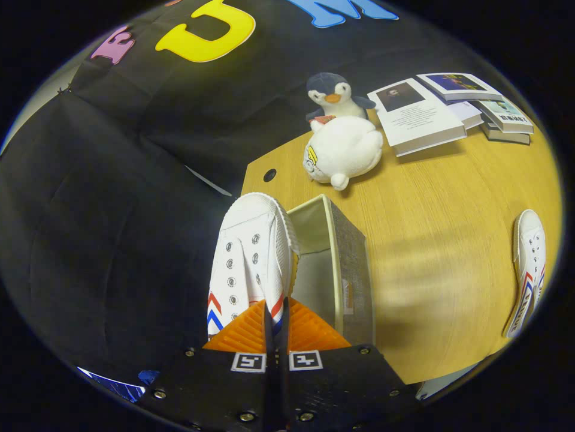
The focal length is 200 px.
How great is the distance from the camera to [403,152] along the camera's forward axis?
1.046 ft

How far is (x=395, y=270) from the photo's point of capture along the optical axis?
10.95 inches

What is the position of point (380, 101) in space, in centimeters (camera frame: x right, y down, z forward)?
(24.1, -33.4, 37.7)

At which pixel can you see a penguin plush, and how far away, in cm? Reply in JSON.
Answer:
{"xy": [333, 96], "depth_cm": 35.0}

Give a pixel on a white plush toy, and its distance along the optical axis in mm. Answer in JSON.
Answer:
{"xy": [346, 150], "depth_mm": 351}

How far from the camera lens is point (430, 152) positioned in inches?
11.62

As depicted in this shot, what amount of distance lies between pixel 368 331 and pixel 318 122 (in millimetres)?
487

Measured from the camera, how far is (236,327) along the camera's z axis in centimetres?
9.3

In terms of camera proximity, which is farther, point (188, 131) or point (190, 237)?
point (190, 237)

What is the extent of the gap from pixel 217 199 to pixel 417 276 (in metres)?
0.987

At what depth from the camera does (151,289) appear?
63.1 centimetres

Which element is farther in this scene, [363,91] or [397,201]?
[363,91]

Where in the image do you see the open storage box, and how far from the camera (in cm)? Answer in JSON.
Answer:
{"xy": [348, 264], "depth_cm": 20.6}

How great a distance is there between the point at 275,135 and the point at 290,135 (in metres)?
0.058

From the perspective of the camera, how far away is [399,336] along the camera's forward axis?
214 millimetres

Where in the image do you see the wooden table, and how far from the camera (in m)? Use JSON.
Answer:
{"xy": [438, 240], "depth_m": 0.250}

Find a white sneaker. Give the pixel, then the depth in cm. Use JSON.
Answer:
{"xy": [246, 258], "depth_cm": 14.7}

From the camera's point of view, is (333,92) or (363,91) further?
(363,91)

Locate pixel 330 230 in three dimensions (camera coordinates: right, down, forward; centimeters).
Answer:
(4.4, 1.6, 19.9)

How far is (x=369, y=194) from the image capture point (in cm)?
37.7

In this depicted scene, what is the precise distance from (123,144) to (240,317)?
3.244ft

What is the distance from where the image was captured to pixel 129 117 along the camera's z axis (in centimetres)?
56.4
